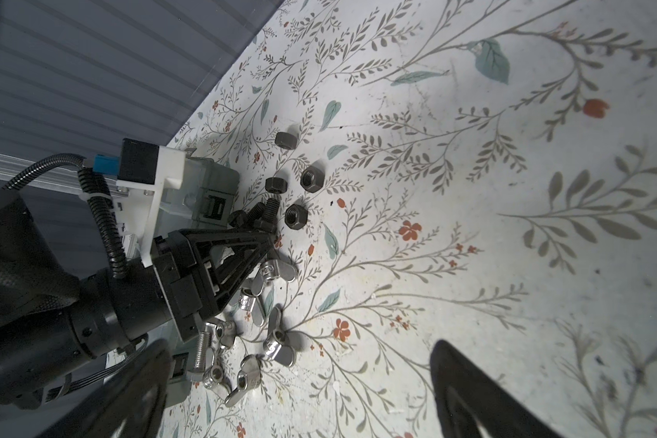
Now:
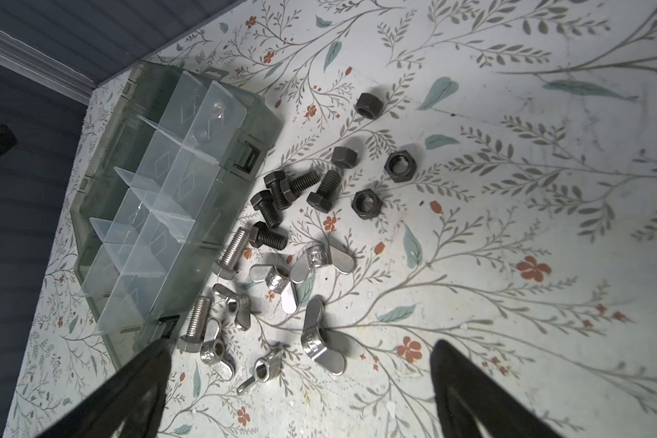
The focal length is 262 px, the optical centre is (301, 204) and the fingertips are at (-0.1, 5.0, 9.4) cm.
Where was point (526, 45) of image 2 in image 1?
[375, 59]
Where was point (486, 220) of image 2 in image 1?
[374, 201]
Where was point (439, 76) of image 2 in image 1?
[328, 101]
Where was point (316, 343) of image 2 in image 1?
[273, 344]
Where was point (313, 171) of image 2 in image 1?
[260, 203]
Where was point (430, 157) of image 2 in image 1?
[332, 165]
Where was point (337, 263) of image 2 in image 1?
[282, 272]
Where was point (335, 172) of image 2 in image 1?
[273, 199]
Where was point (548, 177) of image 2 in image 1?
[406, 152]
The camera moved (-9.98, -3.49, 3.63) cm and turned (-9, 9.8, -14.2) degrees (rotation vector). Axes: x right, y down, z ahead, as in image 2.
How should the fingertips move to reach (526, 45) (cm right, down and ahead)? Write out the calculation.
In image 1: (375, 59)
Lens distortion: small
Corrected for the turn = (375, 59) rotated by (9, -9.8, 14.2) degrees = (373, 28)
Disparity in x = 373 - 526 = -153 px
Pixels from centre = 373 - 301 = 72 px
Depth = (focal length · move right - pixels from centre · move ahead) / disparity = (262 · (-9.98) - 72 · 3.63) / (-153) = (-2614.76 - 261.36) / (-153) = -2876.12 / (-153) = 18.8 cm
Right of the camera ≈ 16.2 cm
Down from the camera ≈ -10.8 cm
Offset = (right, down, depth) - fingertips = (16.2, -10.8, 18.8) - (-0.1, 5.0, 9.4) = (16.3, -15.8, 9.4) cm
Would closing now pinch that exact spot? no
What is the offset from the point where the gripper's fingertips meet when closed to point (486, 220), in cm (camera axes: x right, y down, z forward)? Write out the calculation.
In image 1: (374, 201)
Lens distortion: small
Corrected for the turn = (374, 201) rotated by (9, -9.8, 14.2) degrees = (332, 173)
Disparity in x = 332 - 486 = -154 px
Pixels from centre = 332 - 301 = 31 px
Depth = (focal length · move right - pixels from centre · move ahead) / disparity = (262 · (-9.98) - 31 · 3.63) / (-154) = (-2614.76 - 112.53) / (-154) = -2727.29 / (-154) = 17.7 cm
Right of the camera = (x - centre x) · depth / focal length = (486 - 301) · 17.7 / 262 = 12.5 cm
Down from the camera = (y - centre y) · depth / focal length = (220 - 204) · 17.7 / 262 = 1.1 cm
Offset = (right, down, depth) - fingertips = (12.5, 1.1, 17.7) - (-0.1, 5.0, 9.4) = (12.6, -3.9, 8.3) cm
Would closing now pinch that exact spot? no
